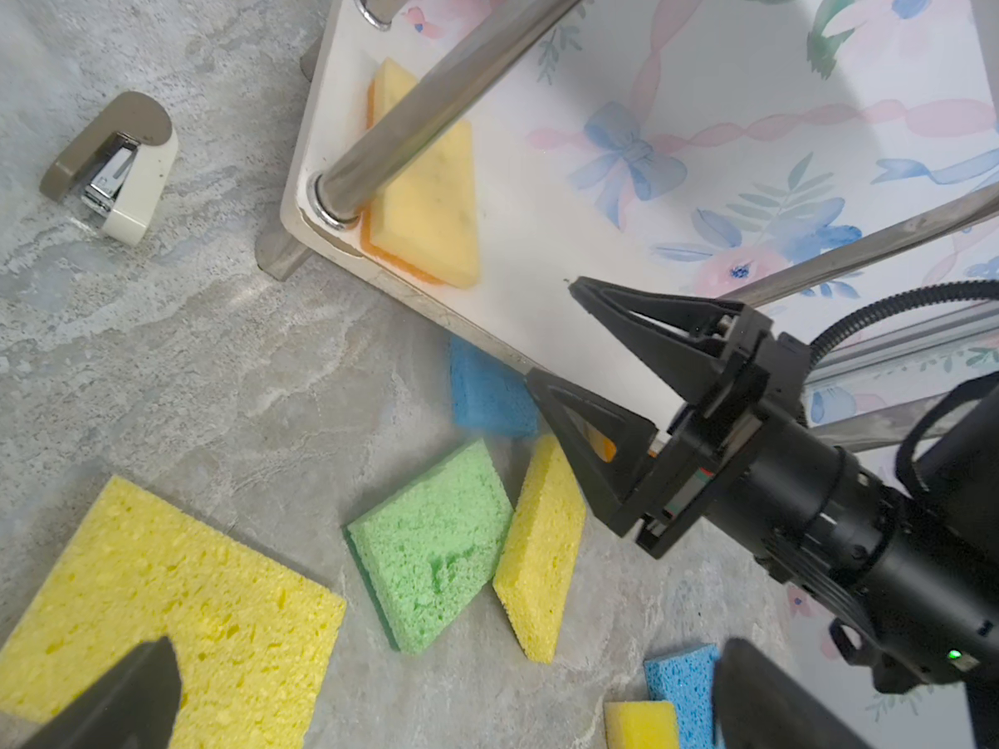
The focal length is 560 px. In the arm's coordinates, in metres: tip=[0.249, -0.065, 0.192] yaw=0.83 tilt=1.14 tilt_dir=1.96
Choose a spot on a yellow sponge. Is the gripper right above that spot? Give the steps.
Yellow sponge: at (149, 574)
Going straight down, the gripper lands at: (105, 680)
Gap right in the image ~ 0.002 m
Gap up in the image ~ 0.035 m
Image right, in the arm's axes = (cos(yaw), sin(yaw)) = (cos(0.83), sin(0.83)) = (0.675, 0.738)
Image up, in the arm's axes = (-sin(yaw), cos(yaw)) = (-0.738, 0.675)
Move = gap right * image right + gap up * image up = 0.002 * (0.675, 0.738) + 0.035 * (-0.738, 0.675) = (-0.024, 0.025) m
Goal = tip + move = (0.249, -0.065) + (-0.024, 0.025) = (0.225, -0.040) m
Distance to move = sqrt((-0.024)**2 + 0.025**2) = 0.035 m
Lined up (within 0.02 m)? 0.035 >= 0.02, so no
